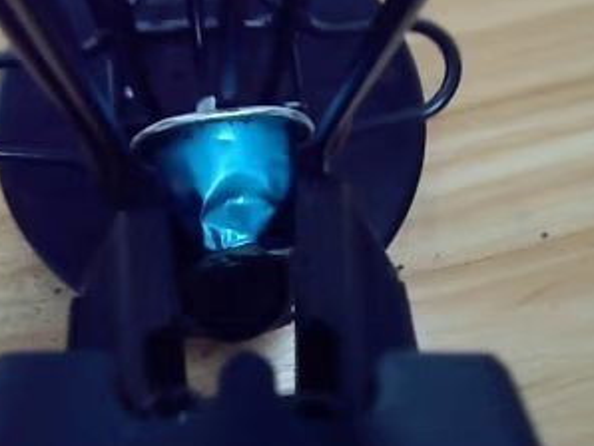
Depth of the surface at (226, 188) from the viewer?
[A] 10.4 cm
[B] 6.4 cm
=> A
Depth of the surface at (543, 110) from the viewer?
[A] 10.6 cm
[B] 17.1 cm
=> B
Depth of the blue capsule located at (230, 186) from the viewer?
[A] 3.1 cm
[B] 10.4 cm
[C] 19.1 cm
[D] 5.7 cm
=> B
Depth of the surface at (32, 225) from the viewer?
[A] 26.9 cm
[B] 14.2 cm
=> B
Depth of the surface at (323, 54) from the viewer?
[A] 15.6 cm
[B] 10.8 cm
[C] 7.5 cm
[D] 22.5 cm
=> A
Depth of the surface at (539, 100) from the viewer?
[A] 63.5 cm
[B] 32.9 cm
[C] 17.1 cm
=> C
